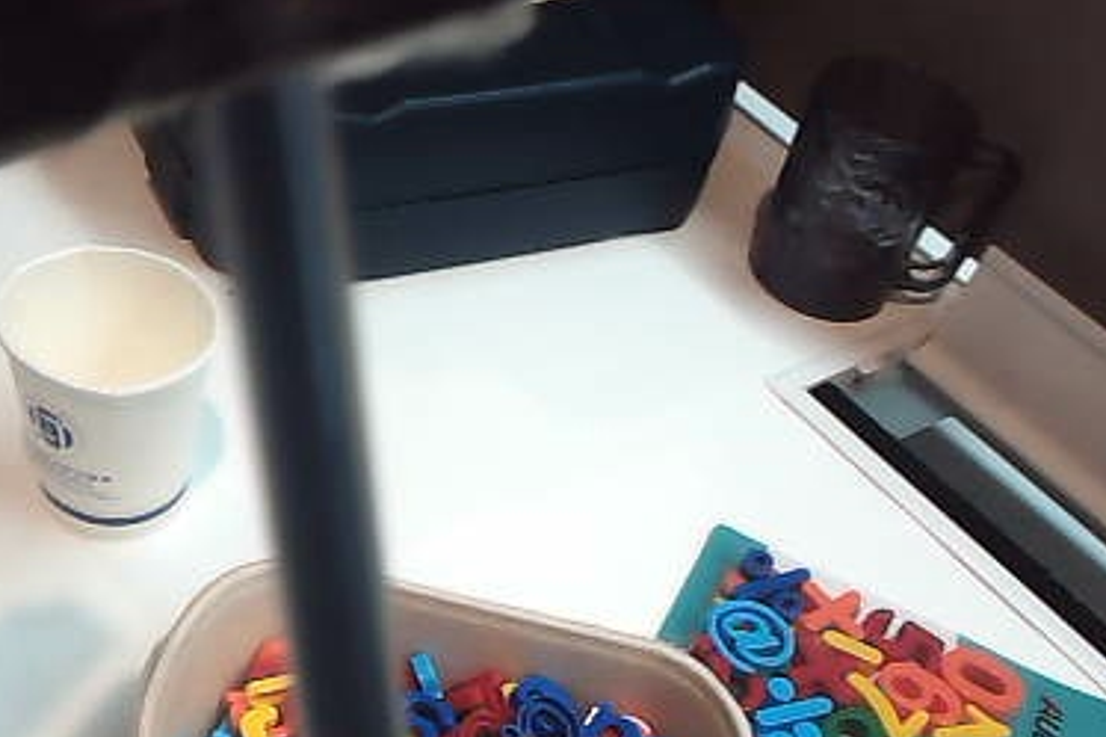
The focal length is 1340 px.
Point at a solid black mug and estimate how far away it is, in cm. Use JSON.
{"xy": [888, 158], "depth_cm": 60.2}
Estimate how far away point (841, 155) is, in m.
0.61
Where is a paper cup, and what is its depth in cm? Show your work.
Pixel: (107, 330)
Opposite edges: (104, 247), (104, 525)
Size in pixels = 525 − 247 = 278 px
True size ≈ 9.8 cm
Distance from the camera = focal length × true size ÷ size in pixels = 1340 × 9.8 ÷ 278 = 47.2 cm
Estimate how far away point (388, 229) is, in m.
0.60
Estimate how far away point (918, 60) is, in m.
0.65
